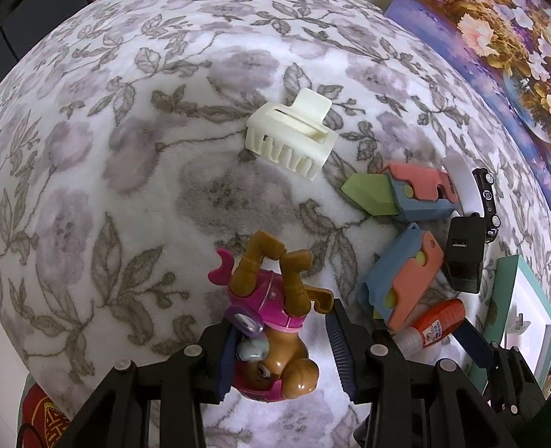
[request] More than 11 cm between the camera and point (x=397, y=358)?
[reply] Nope.
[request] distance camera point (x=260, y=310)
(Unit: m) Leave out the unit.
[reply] 0.091
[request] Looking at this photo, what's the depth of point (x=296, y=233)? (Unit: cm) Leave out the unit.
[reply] 14.7
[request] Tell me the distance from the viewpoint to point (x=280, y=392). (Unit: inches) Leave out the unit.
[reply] 3.4
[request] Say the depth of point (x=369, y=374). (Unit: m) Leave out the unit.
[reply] 0.064
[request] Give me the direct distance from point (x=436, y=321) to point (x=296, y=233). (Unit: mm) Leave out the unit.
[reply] 118
